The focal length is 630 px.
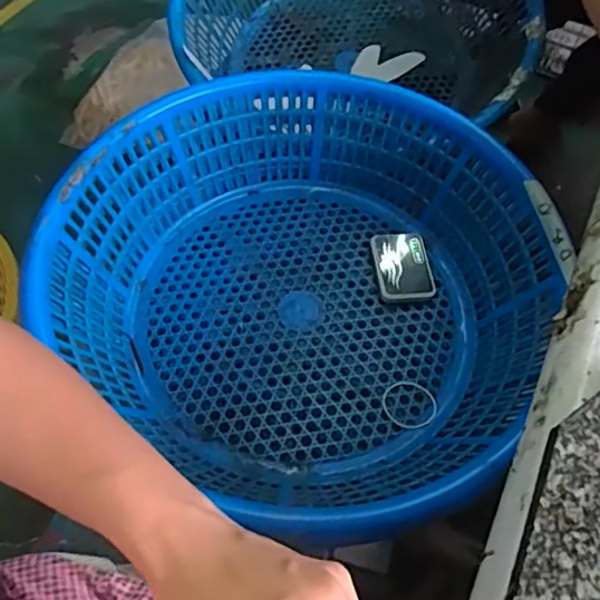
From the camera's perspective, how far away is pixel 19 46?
1623mm

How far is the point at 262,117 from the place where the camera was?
2.557ft

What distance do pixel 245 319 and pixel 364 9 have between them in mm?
644

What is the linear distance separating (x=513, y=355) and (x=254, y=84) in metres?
0.43

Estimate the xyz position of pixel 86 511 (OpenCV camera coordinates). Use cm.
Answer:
(-9.7, 9.6, 28.6)

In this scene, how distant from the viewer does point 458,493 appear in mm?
498

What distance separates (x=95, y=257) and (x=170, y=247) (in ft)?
0.34

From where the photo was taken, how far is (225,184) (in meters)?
0.80

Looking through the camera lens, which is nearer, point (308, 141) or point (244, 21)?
point (308, 141)

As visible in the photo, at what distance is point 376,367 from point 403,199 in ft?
0.76

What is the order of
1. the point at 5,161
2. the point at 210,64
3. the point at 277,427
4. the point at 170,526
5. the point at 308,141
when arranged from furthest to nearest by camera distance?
the point at 5,161 → the point at 210,64 → the point at 308,141 → the point at 277,427 → the point at 170,526

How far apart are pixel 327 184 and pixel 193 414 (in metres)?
0.35

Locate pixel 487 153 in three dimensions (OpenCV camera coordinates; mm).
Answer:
(214, -167, 719)

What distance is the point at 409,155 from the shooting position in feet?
2.55

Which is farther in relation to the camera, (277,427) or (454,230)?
(454,230)

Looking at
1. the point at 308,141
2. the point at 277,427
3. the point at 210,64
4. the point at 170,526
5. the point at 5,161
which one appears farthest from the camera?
the point at 5,161

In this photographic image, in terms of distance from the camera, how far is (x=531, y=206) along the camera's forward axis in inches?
26.68

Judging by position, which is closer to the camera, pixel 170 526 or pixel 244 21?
pixel 170 526

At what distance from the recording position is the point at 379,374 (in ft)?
2.25

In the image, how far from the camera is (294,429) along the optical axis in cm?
64.8

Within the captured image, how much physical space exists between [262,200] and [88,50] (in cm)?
110.7

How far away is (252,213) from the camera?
2.616 ft

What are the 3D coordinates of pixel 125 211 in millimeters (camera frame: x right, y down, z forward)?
(-199, -101, 719)
